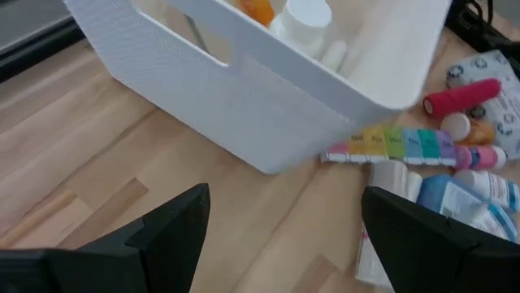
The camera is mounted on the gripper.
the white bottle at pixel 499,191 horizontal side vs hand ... Right
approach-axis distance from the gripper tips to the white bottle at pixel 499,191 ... 24.2 cm
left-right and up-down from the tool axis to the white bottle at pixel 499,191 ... Right 33.7 cm; down 13.3 cm
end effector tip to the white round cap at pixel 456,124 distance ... 43.8 cm
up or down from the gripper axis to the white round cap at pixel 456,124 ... Down
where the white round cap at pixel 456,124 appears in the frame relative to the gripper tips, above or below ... Above
